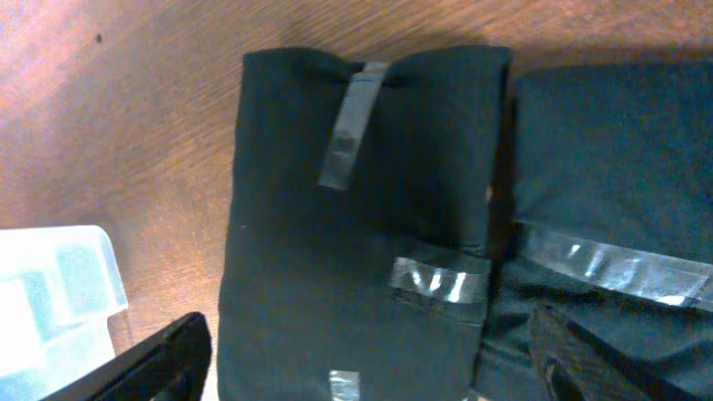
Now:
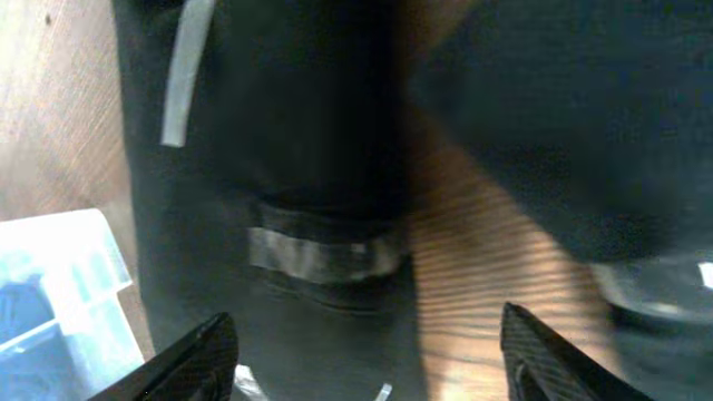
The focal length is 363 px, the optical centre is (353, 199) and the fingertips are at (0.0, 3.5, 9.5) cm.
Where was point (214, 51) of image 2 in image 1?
[375, 123]
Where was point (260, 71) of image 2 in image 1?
[422, 148]
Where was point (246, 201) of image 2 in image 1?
[398, 237]
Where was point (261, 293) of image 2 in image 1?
[391, 308]
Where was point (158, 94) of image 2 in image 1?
[314, 145]
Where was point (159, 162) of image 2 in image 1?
[308, 198]
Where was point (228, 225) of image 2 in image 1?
[377, 255]
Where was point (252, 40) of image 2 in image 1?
[415, 122]
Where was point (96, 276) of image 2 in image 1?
[89, 294]
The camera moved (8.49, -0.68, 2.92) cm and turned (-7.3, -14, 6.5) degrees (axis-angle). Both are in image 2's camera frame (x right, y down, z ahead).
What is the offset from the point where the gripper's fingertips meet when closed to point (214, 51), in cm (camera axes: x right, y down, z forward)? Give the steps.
Same point in image 1: (375, 123)
Lens distortion: small
Without the rotation = (375, 123) rotated by (7.3, 14, -6.5) degrees = (457, 61)
Parallax in x = 457 - 214 = 243 px
Pixels from centre = 457 - 353 = 104 px
Depth = (focal length * move right - pixels from centre * move ahead) / parallax = (363 * 8.49 - 104 * 2.92) / 243 = (3081.87 - 303.68) / 243 = 2778.19 / 243 = 11.4 cm
Right of the camera = (x - centre x) * depth / focal length = (214 - 353) * 11.4 / 363 = -4.4 cm
Down from the camera = (y - centre y) * depth / focal length = (51 - 199) * 11.4 / 363 = -4.6 cm
Offset = (right, down, depth) - fingertips = (-4.4, -4.6, 11.4) - (0.0, 3.5, 9.5) = (-4.4, -8.1, 1.9) cm
Between the fingers? no
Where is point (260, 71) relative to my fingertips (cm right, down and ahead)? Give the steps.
Same point in image 1: (422, 148)
Lens distortion: small
Without the rotation = (422, 148) rotated by (7.3, 14, -6.5) degrees = (514, 80)
Parallax in x = 514 - 260 = 254 px
Pixels from centre = 514 - 353 = 161 px
Depth = (focal length * move right - pixels from centre * move ahead) / parallax = (363 * 8.49 - 161 * 2.92) / 254 = (3081.87 - 470.12) / 254 = 2611.75 / 254 = 10.3 cm
Right of the camera = (x - centre x) * depth / focal length = (260 - 353) * 10.3 / 363 = -2.6 cm
Down from the camera = (y - centre y) * depth / focal length = (71 - 199) * 10.3 / 363 = -3.6 cm
Offset = (right, down, depth) - fingertips = (-2.6, -3.6, 10.3) - (0.0, 3.5, 9.5) = (-2.6, -7.1, 0.8) cm
Between the fingers? no
